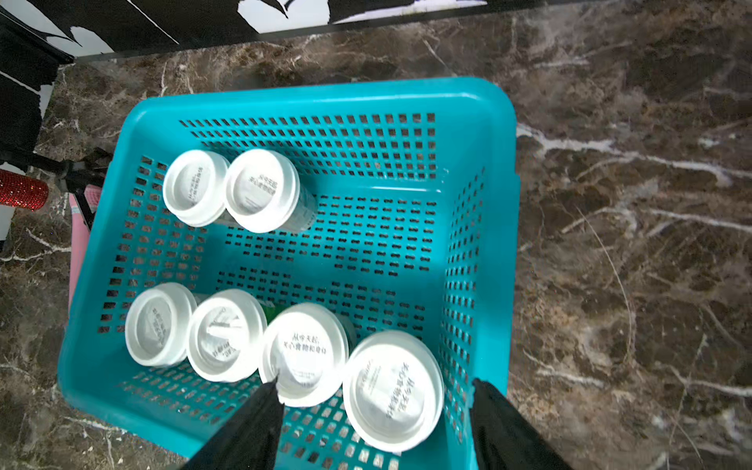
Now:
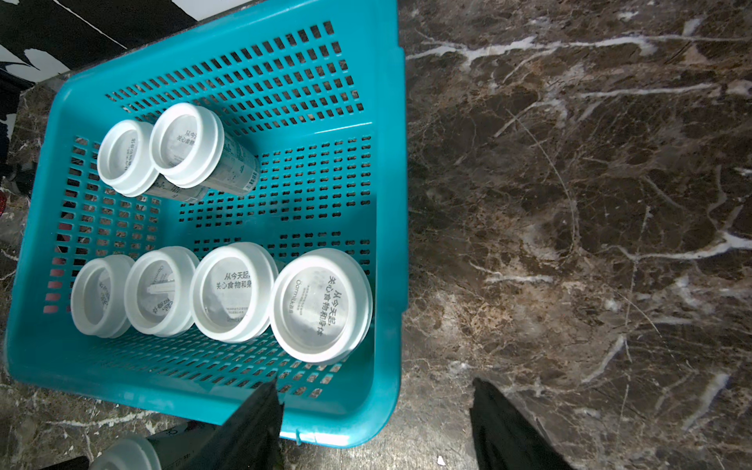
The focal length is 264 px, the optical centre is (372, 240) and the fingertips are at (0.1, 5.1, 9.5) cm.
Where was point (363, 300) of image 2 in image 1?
[438, 395]
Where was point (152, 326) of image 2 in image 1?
[212, 371]
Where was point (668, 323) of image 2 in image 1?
[710, 451]
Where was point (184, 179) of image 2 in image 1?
[257, 228]
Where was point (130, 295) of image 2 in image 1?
[192, 335]
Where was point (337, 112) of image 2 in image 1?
[408, 176]
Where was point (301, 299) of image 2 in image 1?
[373, 379]
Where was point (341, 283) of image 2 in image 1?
[417, 374]
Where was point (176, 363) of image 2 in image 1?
[225, 410]
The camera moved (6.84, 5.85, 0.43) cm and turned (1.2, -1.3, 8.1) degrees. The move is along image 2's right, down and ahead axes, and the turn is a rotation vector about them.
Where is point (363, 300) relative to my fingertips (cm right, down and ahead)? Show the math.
Same point in image 1: (438, 395)
Lens distortion: small
Without the rotation = (438, 395) rotated by (-1.2, 1.3, -8.1) degrees = (467, 392)
Disparity in x = 467 − 363 = 104 px
Pixels from centre = 467 − 372 = 95 px
Depth = (focal length × move right − pixels from centre × move ahead) / disparity = (264 × 6.84 − 95 × 0.43) / 104 = (1805.76 − 40.85) / 104 = 1764.91 / 104 = 17.0 cm
Right of the camera ≈ -0.5 cm
Down from the camera ≈ 3.6 cm
Offset = (right, down, depth) − fingertips = (-0.5, 3.6, 17.0) − (0.1, 5.1, 9.5) = (-0.6, -1.5, 7.5) cm
Between the fingers? no
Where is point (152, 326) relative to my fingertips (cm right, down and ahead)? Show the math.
Same point in image 1: (212, 371)
Lens distortion: small
Without the rotation = (212, 371) rotated by (-1.2, 1.3, -8.1) degrees = (239, 397)
Disparity in x = 239 − 152 = 87 px
Pixels from centre = 239 − 372 = -133 px
Depth = (focal length × move right − pixels from centre × move ahead) / disparity = (264 × 6.84 − (-133) × 0.43) / 87 = (1805.76 − (-57.19)) / 87 = 1862.95 / 87 = 21.4 cm
Right of the camera ≈ -17.8 cm
Down from the camera ≈ 6.5 cm
Offset = (right, down, depth) − fingertips = (-17.8, 6.5, 21.4) − (0.1, 5.1, 9.5) = (-17.9, 1.4, 11.9) cm
Between the fingers? no
